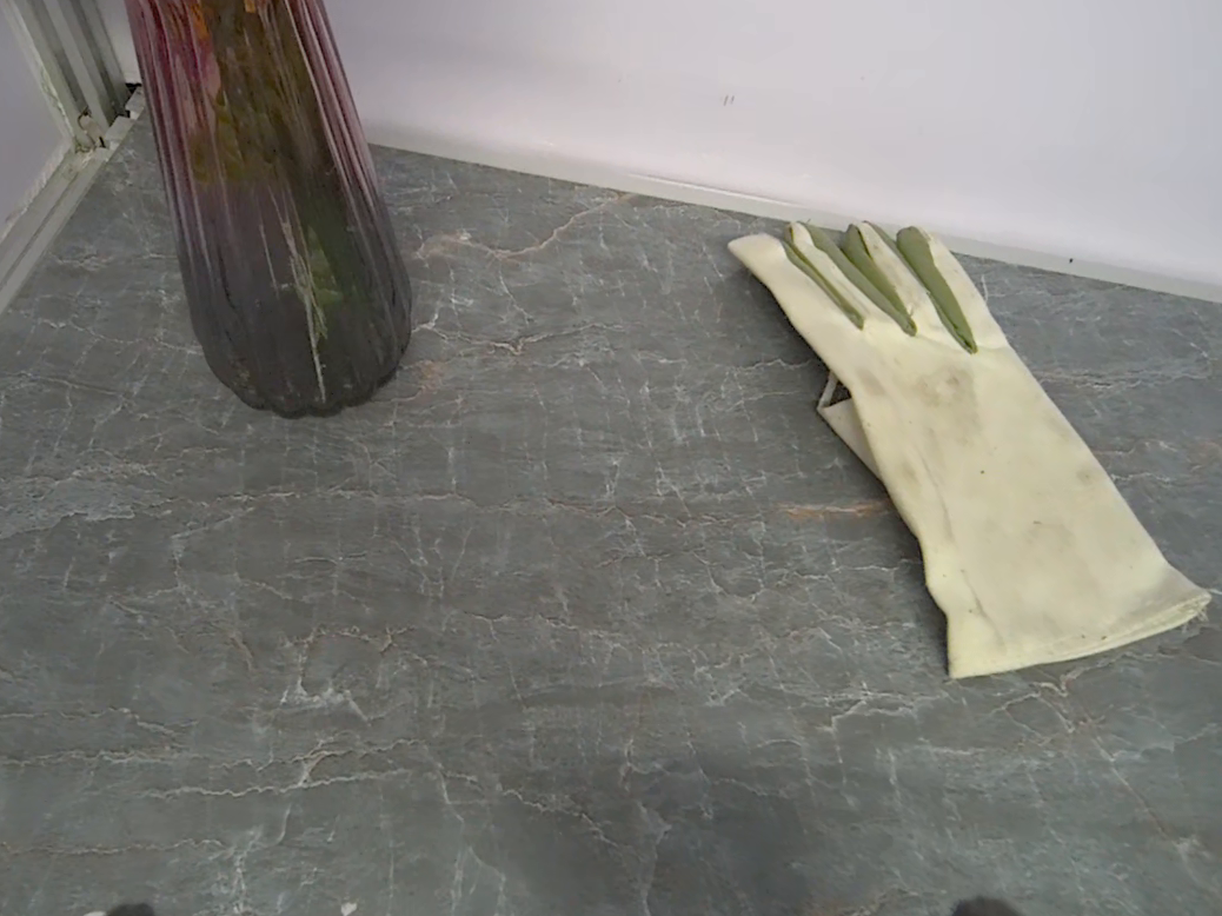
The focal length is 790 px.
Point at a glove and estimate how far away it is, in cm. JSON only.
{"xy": [1051, 578], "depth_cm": 36.2}
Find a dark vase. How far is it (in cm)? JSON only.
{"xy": [298, 289], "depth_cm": 33.5}
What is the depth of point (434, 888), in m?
0.289
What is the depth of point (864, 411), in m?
0.369
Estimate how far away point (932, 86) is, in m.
0.437
